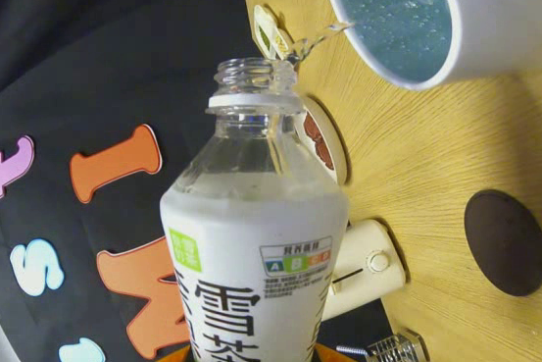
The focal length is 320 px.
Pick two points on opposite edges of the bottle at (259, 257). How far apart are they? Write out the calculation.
Actual size: about 5.0 cm
Endpoints: (175, 274), (339, 243)
Apparent size = sqrt((339 - 175)^2 + (274 - 243)^2) = 167 px
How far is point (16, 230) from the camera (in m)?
0.885
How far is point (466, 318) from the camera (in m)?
0.266
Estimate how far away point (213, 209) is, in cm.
8.0
